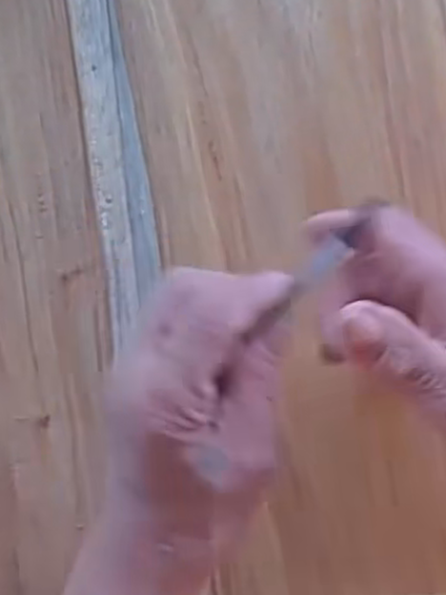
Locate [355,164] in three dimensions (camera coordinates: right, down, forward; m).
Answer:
(0.077, -0.078, 0.446)

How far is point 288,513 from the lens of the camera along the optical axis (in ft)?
1.493

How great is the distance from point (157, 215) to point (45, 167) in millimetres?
75

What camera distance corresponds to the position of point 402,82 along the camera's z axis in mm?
446

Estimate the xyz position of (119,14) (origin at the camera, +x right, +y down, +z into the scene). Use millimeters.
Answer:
(-63, -173, 447)

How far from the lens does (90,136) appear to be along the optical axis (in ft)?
1.475

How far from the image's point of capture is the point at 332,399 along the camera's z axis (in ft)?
1.482

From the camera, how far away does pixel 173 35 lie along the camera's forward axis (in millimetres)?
447

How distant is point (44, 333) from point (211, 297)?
0.163 metres

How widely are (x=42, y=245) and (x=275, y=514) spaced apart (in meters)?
0.205

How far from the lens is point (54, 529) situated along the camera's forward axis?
1.469 ft

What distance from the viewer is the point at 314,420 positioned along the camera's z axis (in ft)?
1.491

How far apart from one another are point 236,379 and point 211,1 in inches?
9.48

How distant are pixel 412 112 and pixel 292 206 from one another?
89 mm

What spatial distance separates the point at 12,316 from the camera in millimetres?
452

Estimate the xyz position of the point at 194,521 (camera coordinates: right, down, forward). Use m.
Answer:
(-0.012, 0.090, 0.325)

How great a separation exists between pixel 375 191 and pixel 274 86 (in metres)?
0.085

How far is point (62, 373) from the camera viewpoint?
0.452 metres
